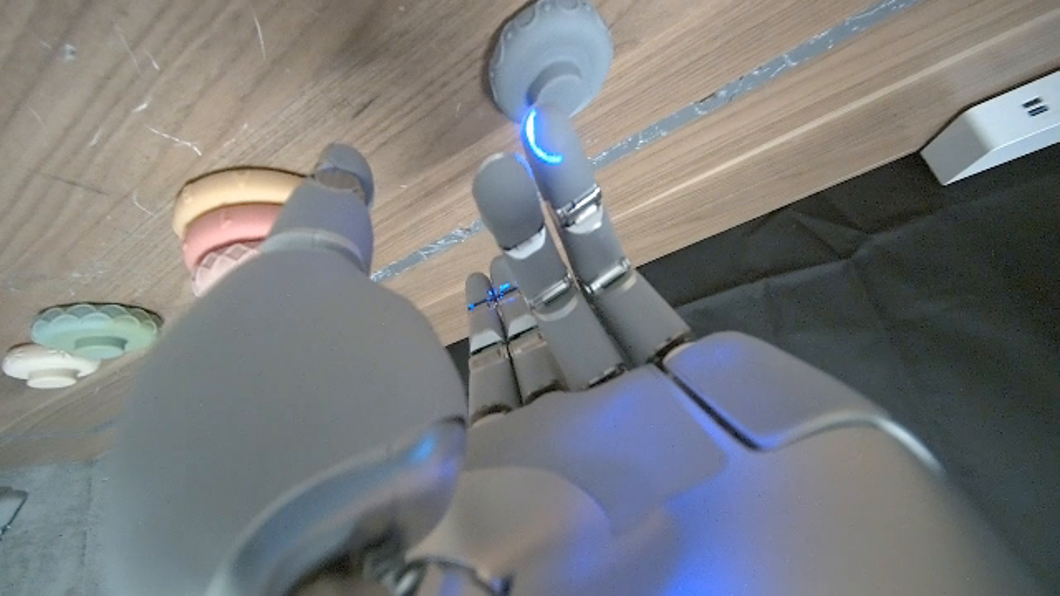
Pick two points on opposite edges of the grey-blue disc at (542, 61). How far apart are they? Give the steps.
True size ≈ 5.9 cm
Endpoints: (486, 61), (611, 61)
Apparent size = 611 - 486 = 125 px
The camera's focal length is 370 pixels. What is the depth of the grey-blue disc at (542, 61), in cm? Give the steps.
Depth = focal length · true size / apparent size = 370 · 5.9 / 125 = 17.5 cm
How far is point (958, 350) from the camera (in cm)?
36.4
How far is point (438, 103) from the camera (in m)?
0.192
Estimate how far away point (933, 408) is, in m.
0.365
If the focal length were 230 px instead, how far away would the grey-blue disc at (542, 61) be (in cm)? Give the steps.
Depth = focal length · true size / apparent size = 230 · 5.9 / 125 = 10.9 cm
